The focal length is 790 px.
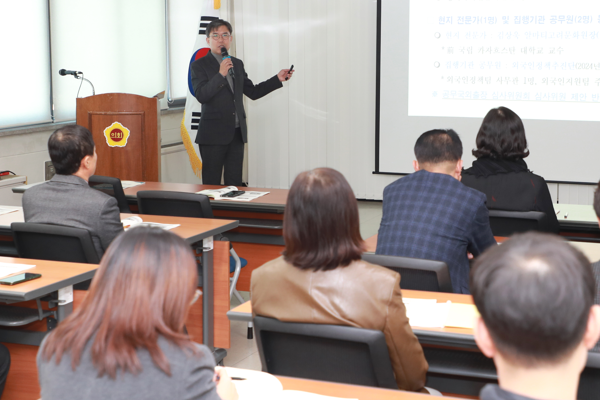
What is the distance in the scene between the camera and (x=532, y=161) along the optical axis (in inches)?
259

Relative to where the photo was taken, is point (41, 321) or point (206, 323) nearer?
point (41, 321)

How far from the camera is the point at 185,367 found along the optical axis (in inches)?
53.2

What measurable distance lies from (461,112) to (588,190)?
120 centimetres

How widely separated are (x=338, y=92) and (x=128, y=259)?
6.08 m

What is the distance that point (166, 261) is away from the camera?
1378mm

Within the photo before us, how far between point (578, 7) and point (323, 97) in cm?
239

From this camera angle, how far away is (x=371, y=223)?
22.2ft

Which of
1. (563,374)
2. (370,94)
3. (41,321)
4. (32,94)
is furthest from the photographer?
(370,94)

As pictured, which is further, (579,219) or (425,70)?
(425,70)

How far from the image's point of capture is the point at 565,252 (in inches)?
40.2

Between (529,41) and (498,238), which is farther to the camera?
(529,41)

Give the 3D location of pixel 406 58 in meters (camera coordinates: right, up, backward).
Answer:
(0.93, 1.22, -6.83)

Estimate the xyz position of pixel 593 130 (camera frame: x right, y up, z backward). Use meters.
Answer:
(2.34, 0.55, -6.27)

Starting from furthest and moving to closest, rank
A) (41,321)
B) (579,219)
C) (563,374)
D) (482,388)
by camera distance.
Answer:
1. (579,219)
2. (41,321)
3. (482,388)
4. (563,374)

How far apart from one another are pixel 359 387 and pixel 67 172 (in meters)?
1.92

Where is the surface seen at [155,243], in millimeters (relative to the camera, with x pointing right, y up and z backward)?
(-250, -76, -1387)

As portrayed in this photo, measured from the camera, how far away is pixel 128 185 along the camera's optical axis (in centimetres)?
479

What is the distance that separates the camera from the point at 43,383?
54.9 inches

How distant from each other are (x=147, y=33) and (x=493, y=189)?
14.0 ft

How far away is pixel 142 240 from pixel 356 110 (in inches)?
235

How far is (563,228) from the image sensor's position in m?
3.82

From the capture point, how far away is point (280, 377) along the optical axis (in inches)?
74.6
